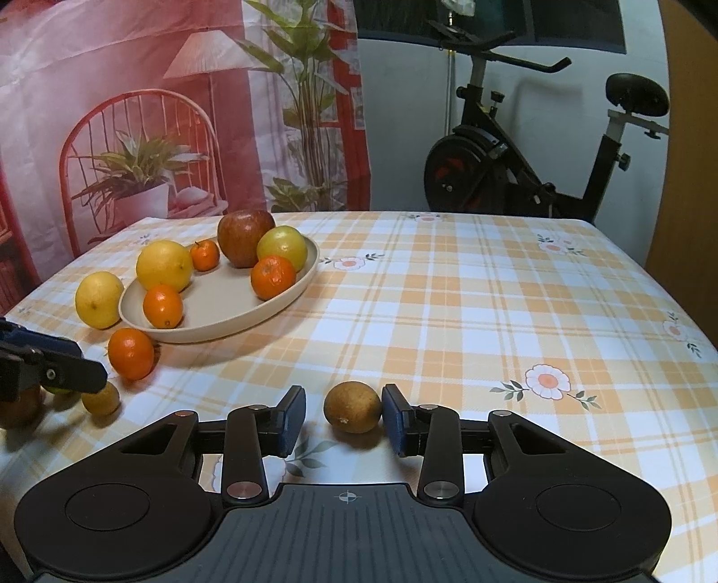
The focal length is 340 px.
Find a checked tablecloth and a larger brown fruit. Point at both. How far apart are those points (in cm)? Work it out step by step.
Checked tablecloth: at (471, 313), depth ≈ 24.3 cm
Larger brown fruit: at (353, 407), depth ≈ 15.0 cm
Offset across the image ≈ 10.2 cm
Depth offset = 24.3 - 15.0 = 9.3 cm
Total distance = sqrt(offset across the image^2 + depth offset^2) = sqrt(10.2^2 + 9.3^2) = 13.8 cm
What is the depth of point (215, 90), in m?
0.648
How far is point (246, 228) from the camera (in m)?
0.303
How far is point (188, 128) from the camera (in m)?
0.654
